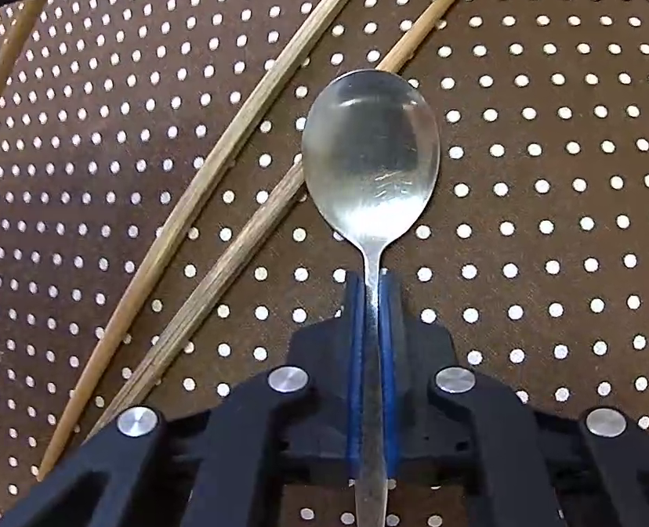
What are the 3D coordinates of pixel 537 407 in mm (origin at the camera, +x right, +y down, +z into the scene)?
(53, 39, 112)

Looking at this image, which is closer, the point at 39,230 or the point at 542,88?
the point at 542,88

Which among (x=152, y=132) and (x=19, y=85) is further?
(x=19, y=85)

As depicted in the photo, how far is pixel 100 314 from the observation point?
143 mm

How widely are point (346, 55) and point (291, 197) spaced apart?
0.049 metres

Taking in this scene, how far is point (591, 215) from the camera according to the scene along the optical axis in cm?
11.6

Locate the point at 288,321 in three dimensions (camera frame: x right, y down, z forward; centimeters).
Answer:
(-1.0, 1.6, 12.9)

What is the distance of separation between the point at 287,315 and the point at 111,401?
0.064 meters

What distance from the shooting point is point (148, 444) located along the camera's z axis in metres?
0.069

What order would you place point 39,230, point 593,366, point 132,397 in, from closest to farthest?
1. point 593,366
2. point 132,397
3. point 39,230

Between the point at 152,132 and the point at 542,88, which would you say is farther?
the point at 152,132

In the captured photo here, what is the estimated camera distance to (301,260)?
13.2cm

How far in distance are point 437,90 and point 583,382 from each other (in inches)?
3.64

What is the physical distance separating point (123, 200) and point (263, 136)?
52 mm

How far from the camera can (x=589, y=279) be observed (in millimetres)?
114

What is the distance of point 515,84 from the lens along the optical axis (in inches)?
4.99

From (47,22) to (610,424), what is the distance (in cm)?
25.0

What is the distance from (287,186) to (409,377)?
0.070 metres

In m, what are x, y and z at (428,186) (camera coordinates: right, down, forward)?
(0.027, -0.020, 0.123)

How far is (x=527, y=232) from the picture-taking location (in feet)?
0.393

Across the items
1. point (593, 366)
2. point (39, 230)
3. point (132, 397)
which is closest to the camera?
point (593, 366)

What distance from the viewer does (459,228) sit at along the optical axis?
0.409 ft

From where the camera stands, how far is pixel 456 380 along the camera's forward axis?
82mm
